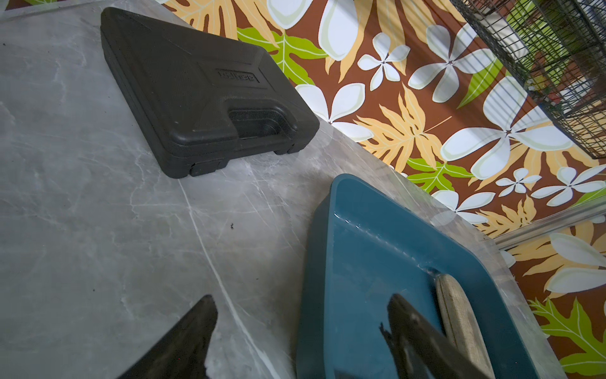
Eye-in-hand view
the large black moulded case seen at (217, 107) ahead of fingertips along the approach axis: 18.1cm.
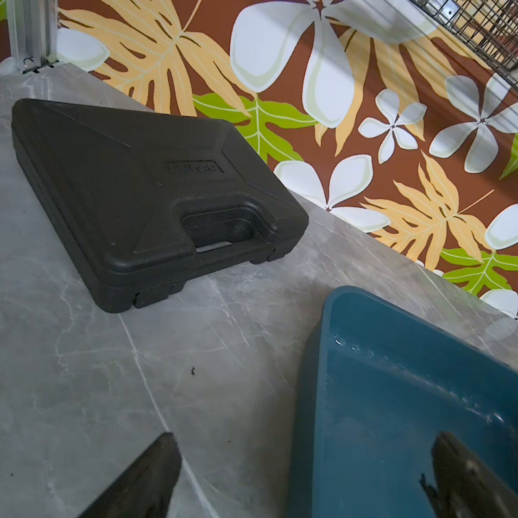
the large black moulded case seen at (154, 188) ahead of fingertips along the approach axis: 21.3cm.
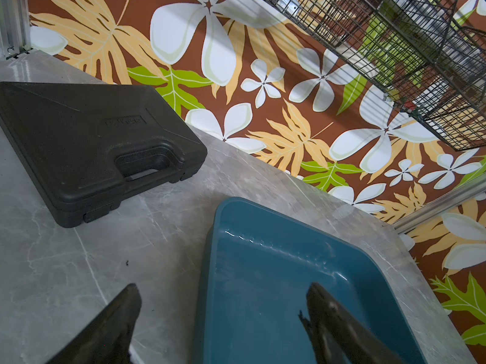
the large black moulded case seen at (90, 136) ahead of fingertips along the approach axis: 19.5cm.
